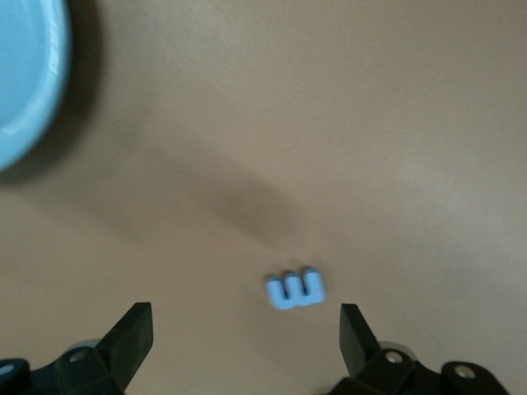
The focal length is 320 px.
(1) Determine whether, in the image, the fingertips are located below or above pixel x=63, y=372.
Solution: above
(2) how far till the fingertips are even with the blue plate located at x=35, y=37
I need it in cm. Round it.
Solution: 5
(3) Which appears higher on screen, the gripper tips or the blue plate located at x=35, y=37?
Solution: the blue plate located at x=35, y=37
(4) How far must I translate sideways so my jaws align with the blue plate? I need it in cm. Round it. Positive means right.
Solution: -13
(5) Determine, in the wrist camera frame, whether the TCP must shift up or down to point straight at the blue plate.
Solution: up
